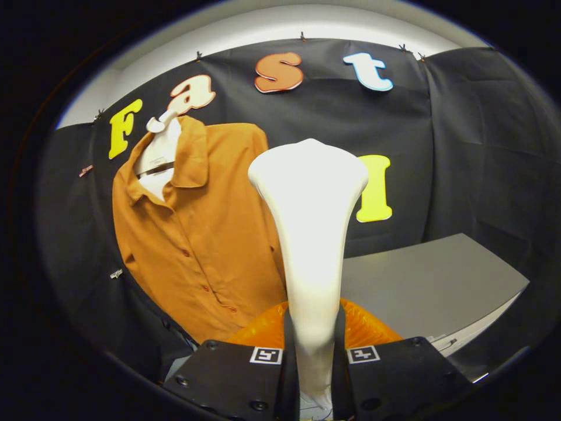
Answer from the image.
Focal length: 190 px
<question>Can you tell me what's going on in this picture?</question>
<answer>A gripper holds a white object with a flared head in front of a collared shirt hanging against a black backdrop decorated with colorful letters.</answer>
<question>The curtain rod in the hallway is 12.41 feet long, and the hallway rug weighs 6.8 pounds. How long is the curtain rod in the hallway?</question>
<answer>The curtain rod in the hallway is 12.41 feet long.</answer>
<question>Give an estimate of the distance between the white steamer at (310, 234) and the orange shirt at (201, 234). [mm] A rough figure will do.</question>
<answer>About 278 millimeters, straight-line.</answer>
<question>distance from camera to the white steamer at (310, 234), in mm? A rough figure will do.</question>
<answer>108 millimeters, roughly.</answer>
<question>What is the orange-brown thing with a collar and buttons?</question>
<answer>A shirt</answer>
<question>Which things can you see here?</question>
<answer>Shirt, white flared object, colorful letters, black backdrop, grey surface, gripper</answer>
